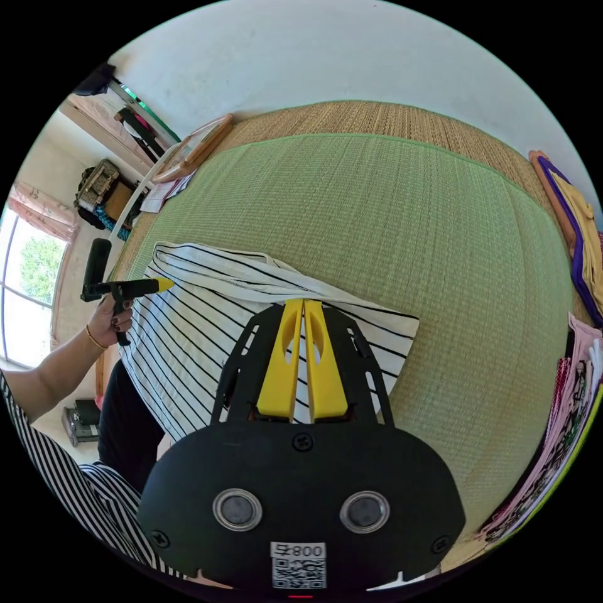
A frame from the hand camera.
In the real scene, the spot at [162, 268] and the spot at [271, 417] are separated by 481 millimetres, point to point.
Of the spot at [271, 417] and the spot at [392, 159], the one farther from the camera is the spot at [392, 159].
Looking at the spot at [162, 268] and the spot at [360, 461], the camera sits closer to the spot at [360, 461].
